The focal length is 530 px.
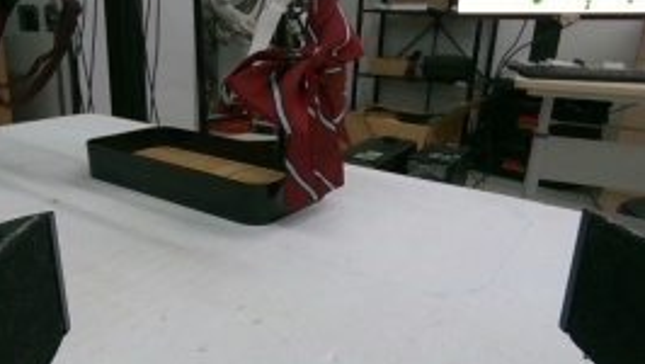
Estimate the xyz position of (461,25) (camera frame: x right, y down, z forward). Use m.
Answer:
(0.789, -0.897, 3.209)

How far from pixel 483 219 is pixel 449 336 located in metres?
0.166

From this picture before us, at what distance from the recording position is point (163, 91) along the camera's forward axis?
1.711 meters

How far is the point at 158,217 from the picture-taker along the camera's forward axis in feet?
1.181

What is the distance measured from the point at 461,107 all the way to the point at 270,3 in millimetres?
2477

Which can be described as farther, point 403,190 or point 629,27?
point 629,27

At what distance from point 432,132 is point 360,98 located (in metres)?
0.970

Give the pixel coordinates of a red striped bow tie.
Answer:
[299, 91]

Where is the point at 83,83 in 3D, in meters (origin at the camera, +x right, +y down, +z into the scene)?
(-0.701, -0.290, 1.489)

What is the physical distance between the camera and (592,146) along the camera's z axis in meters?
1.762

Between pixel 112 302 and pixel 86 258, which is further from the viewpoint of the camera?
pixel 86 258

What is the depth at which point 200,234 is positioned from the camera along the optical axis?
33.4cm

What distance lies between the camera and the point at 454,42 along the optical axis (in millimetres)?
3230

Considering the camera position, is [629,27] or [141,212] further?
[629,27]

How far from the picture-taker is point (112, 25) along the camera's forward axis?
143.7 cm

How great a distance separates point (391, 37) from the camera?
3.393m

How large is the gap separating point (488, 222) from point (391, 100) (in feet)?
10.241

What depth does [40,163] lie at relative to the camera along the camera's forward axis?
1.543 feet
